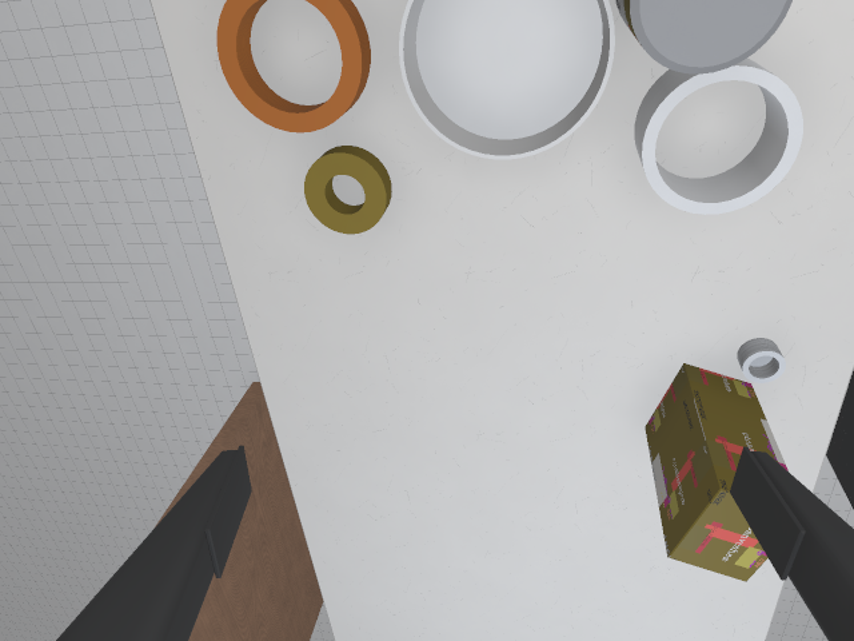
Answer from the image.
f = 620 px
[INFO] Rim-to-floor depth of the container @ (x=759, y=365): 1.6 centimeters
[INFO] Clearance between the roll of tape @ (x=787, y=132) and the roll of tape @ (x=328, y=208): 18.2 centimeters
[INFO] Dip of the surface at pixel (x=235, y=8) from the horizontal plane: 0°
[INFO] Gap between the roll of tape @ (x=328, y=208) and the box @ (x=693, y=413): 28.0 centimeters
